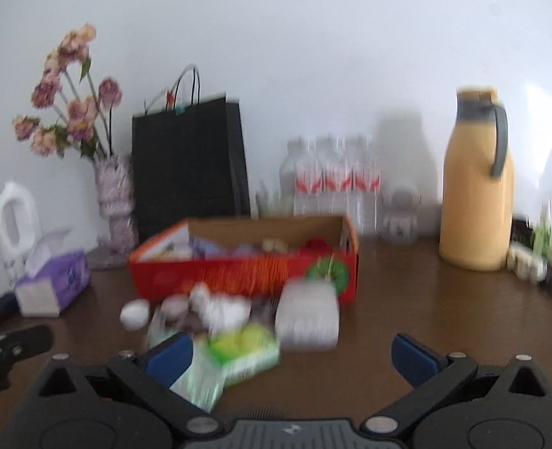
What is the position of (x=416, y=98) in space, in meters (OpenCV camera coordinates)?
(0.308, -0.295, 0.598)

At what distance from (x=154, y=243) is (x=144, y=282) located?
3.73 inches

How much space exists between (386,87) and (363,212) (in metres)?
0.294

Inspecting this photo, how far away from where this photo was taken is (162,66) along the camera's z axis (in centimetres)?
68.5

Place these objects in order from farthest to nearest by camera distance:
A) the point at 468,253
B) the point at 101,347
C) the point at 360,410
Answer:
the point at 468,253 → the point at 101,347 → the point at 360,410

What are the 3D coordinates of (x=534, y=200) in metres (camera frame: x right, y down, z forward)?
(0.663, -0.089, 0.578)

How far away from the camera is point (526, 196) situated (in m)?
0.583

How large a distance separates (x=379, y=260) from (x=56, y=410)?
523mm

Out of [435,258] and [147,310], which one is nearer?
[147,310]

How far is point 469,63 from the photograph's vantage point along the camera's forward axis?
0.543 m

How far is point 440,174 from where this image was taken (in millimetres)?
628

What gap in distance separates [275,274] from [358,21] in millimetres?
603

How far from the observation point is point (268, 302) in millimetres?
377

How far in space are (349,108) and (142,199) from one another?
50.8cm

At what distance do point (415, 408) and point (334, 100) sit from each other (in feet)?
2.202

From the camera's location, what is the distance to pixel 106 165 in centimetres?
65.1

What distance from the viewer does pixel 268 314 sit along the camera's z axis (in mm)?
351

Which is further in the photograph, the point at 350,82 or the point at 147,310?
the point at 350,82

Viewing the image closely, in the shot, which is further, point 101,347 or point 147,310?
point 147,310

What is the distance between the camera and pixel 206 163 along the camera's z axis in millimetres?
609

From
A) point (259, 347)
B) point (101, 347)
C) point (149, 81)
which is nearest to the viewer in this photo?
point (259, 347)

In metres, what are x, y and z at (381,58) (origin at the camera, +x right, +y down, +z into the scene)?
(0.229, -0.384, 0.590)

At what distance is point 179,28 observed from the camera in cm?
65.1
